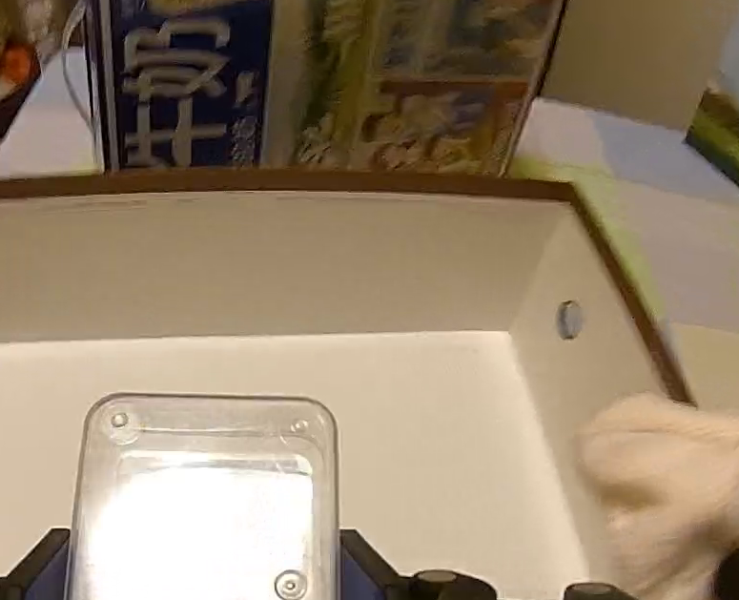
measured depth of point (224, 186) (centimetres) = 32
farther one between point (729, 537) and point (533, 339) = point (533, 339)
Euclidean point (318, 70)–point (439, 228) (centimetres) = 11
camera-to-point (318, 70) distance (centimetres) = 38
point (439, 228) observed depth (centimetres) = 37
